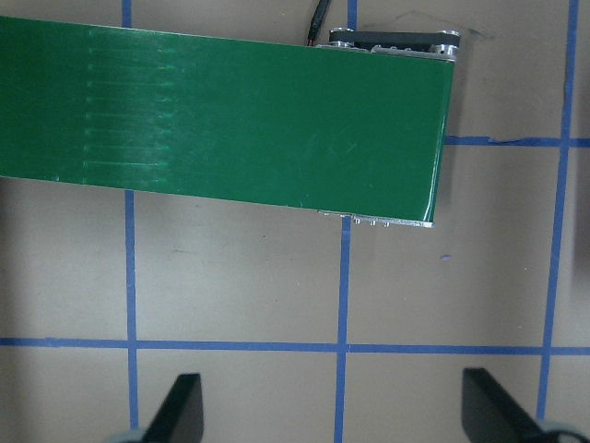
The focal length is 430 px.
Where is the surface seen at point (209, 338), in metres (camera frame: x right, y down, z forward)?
(-0.107, 0.140, 0.500)

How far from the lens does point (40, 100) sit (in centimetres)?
40.1

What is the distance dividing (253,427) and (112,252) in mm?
267

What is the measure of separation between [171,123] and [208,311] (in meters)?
0.22

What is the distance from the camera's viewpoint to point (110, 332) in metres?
0.50

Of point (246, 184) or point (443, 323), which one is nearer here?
point (246, 184)

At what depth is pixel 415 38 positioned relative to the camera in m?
0.40

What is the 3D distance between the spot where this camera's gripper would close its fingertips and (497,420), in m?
0.06

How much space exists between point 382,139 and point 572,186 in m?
0.24

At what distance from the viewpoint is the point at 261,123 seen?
0.40 metres

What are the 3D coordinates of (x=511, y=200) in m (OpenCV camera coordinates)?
(0.238, -0.020, 0.481)

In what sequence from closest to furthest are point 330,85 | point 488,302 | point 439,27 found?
point 330,85 < point 439,27 < point 488,302

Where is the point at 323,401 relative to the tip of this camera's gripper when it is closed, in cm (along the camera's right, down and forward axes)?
(1.6, 15.8, 35.0)

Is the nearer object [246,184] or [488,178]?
[246,184]

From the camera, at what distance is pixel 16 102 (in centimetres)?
40.1

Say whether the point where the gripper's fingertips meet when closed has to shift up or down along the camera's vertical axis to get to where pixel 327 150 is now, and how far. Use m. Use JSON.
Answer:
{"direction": "up", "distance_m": 0.124}

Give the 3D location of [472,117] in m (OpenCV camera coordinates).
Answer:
(0.190, -0.112, 0.471)

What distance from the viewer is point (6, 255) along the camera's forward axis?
489mm

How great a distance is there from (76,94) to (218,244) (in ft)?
0.68

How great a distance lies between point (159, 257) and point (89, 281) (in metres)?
0.09

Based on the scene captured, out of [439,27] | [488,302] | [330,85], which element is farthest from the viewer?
[488,302]

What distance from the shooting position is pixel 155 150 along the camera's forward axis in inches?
15.97

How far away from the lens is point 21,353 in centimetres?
50.3

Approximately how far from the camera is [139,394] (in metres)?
0.51

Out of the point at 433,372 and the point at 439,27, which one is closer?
the point at 439,27

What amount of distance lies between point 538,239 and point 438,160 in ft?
0.59

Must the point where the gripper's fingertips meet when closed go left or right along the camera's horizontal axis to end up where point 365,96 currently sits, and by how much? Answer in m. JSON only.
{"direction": "right", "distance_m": 0.050}
